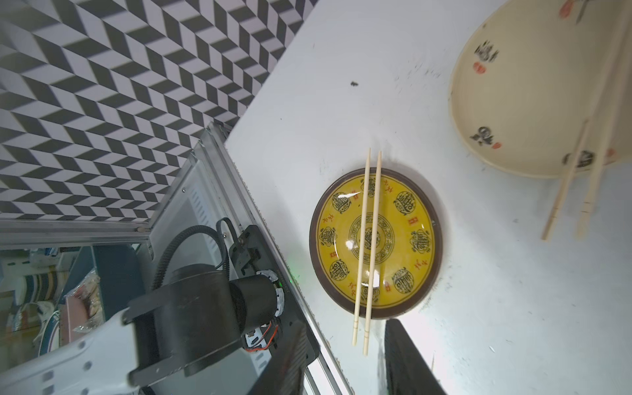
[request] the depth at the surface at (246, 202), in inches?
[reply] It's 14.2in away.
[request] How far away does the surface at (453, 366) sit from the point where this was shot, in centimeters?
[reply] Roughly 20.8cm from the viewpoint.
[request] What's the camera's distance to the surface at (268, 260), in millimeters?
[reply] About 317mm.
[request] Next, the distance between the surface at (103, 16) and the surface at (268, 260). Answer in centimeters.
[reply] Estimated: 33.1cm.
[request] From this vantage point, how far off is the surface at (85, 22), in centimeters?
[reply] The depth is 25.1cm.
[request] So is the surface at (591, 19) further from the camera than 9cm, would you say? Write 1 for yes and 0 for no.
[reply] 1
